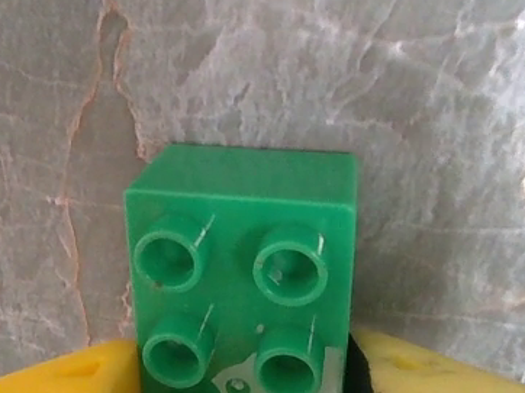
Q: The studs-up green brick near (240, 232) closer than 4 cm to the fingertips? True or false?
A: True
